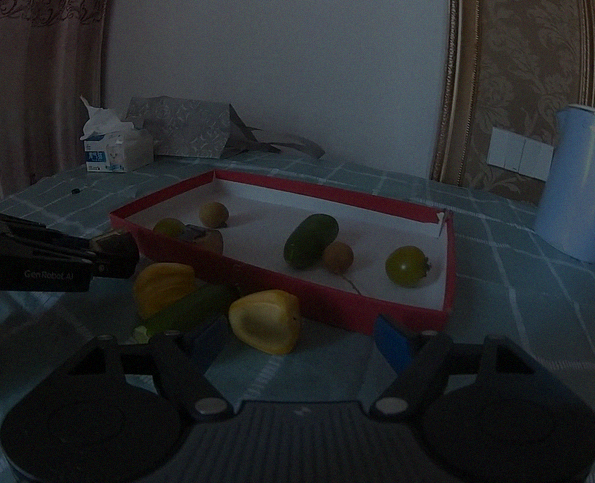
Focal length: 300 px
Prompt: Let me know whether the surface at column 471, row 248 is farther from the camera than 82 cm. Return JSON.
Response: {"result": false}

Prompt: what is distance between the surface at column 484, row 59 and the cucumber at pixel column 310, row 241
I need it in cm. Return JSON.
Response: {"result_cm": 62.8}

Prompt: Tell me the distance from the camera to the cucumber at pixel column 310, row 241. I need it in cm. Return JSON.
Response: {"result_cm": 26.4}

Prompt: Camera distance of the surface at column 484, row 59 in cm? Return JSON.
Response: {"result_cm": 50.8}

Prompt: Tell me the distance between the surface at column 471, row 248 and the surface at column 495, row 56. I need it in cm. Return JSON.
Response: {"result_cm": 51.4}

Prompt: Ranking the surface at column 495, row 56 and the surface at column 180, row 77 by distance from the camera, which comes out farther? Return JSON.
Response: {"result": "surface at column 180, row 77"}

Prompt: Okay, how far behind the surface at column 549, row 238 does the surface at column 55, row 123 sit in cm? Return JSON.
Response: {"result_cm": 46.5}

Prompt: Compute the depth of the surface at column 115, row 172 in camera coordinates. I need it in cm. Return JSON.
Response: {"result_cm": 52.4}

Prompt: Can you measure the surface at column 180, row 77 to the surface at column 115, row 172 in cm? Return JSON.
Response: {"result_cm": 54.5}

